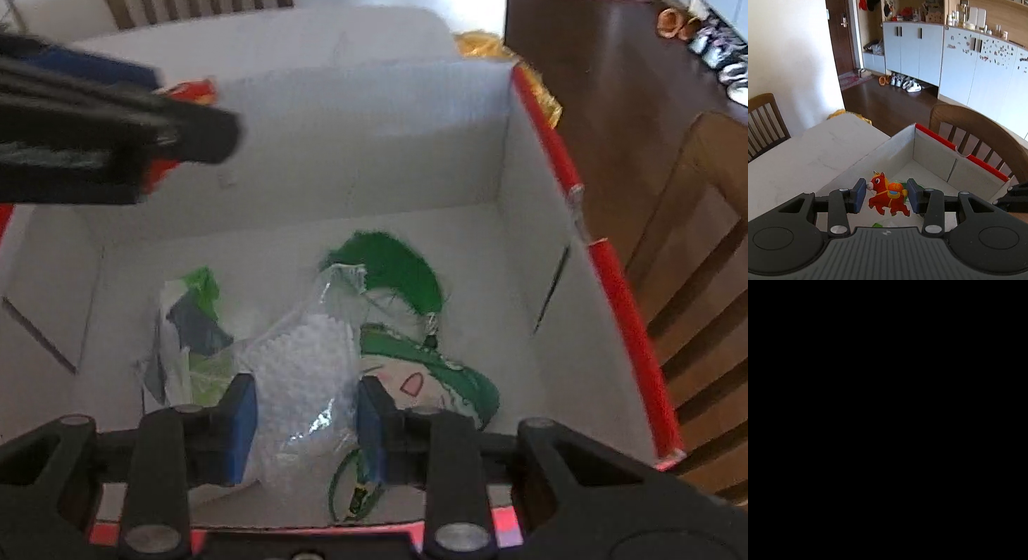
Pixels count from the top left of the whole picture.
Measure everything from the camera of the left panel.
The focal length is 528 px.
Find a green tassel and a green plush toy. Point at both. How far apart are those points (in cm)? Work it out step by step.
Green tassel: pixel (391, 272), depth ≈ 30.4 cm
Green plush toy: pixel (420, 377), depth ≈ 22.8 cm
Offset across the image ≈ 4.7 cm
Depth offset = 30.4 − 22.8 = 7.6 cm
Total distance = √(offset across the image² + depth offset²) = √(4.7² + 7.6²) = 8.9 cm
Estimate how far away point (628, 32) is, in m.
1.761
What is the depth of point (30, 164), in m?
0.082
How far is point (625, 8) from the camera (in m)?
1.880
